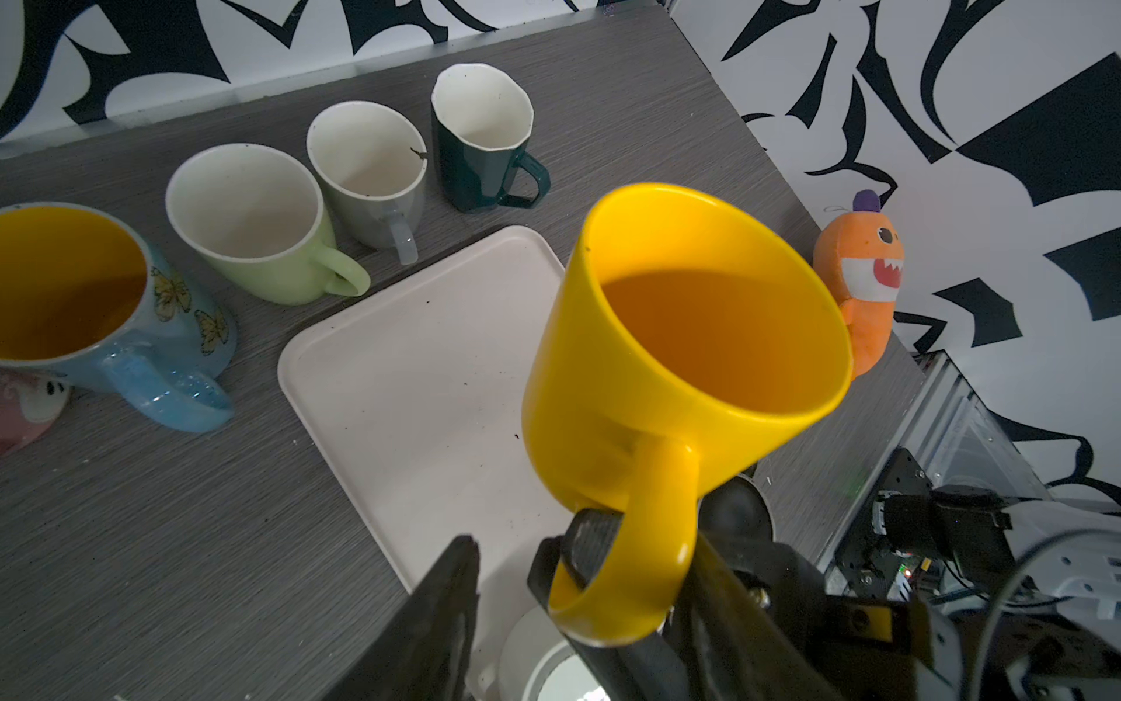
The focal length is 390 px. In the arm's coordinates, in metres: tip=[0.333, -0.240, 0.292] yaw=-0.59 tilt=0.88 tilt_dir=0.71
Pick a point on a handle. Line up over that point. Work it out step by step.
Handle: pixel (644, 563)
Going straight down, the gripper lands at: (571, 561)
Offset right in the picture ≈ 0.006 m
Offset up in the picture ≈ 0.003 m
Picture right, in the arm's axes = (cos(yaw), sin(yaw)) = (cos(-0.59), sin(-0.59)) = (0.831, -0.556)
Picture up, in the arm's axes = (-sin(yaw), cos(yaw)) = (0.556, 0.831)
Move = offset right * picture right + offset up * picture up = 0.006 * (0.831, -0.556) + 0.003 * (0.556, 0.831) = (0.007, -0.001) m
Target = tip + move = (0.333, -0.240) + (0.007, -0.001) = (0.340, -0.241) m
Length of the move = sqrt(0.007^2 + (-0.001)^2) = 0.007 m
Lined up before the move (within 0.02 m)? 0.007 < 0.02, so yes
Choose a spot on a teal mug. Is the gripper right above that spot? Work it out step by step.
Teal mug: pixel (480, 106)
Going straight down, the gripper lands at: (571, 561)
Offset right in the picture ≈ -0.029 m
Offset up in the picture ≈ 0.328 m
Picture right, in the arm's axes = (cos(yaw), sin(yaw)) = (cos(-0.59), sin(-0.59)) = (0.831, -0.556)
Picture up, in the arm's axes = (-sin(yaw), cos(yaw)) = (0.556, 0.831)
Move = offset right * picture right + offset up * picture up = -0.029 * (0.831, -0.556) + 0.328 * (0.556, 0.831) = (0.158, 0.289) m
Target = tip + move = (0.333, -0.240) + (0.158, 0.289) = (0.491, 0.049) m
Length of the move = sqrt(0.158^2 + 0.289^2) = 0.329 m
Lined up (within 0.02 m)? 0.329 >= 0.02, so no
